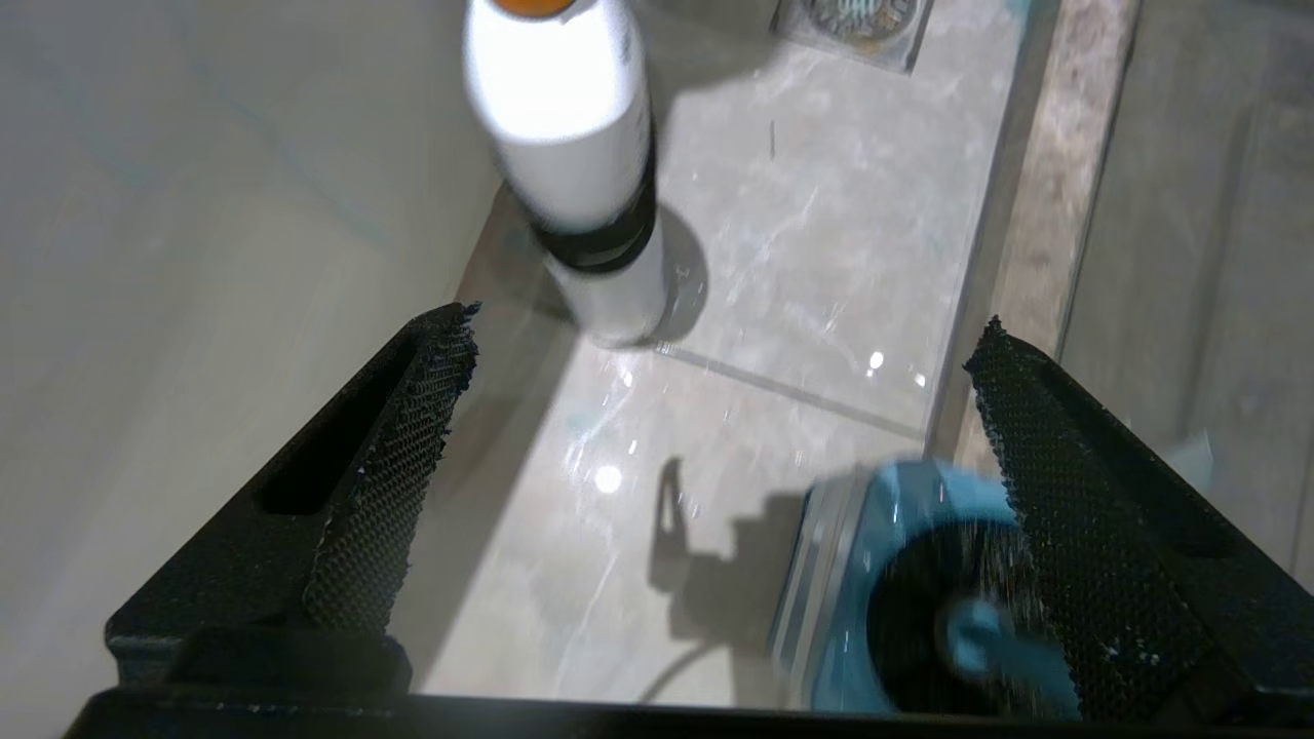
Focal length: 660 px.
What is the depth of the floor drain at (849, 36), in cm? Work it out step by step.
Actual size ≈ 8.6 cm
Edge pixels: (783, 36), (921, 36)
Apparent size = 921 − 783 = 138 px
Depth = focal length × actual size ÷ apparent size = 660 × 8.6 ÷ 138 = 41.1 cm
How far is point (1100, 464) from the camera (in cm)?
8.4
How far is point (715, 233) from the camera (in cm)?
40.1
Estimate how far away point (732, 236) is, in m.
0.399
